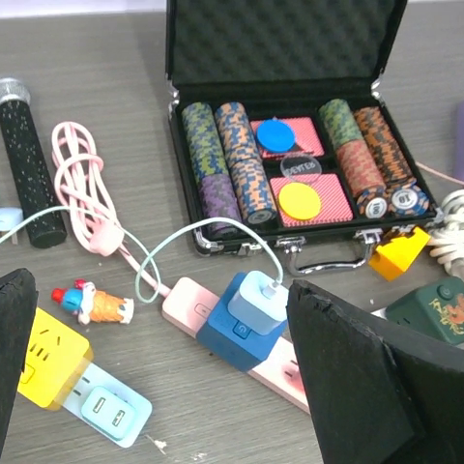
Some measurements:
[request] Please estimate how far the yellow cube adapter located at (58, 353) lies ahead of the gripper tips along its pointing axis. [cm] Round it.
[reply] About 6 cm along the axis.
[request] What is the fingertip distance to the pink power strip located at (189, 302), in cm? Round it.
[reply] About 27 cm from the pink power strip located at (189, 302).
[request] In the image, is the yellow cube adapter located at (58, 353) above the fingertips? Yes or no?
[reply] No.
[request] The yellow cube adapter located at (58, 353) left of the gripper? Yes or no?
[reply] yes
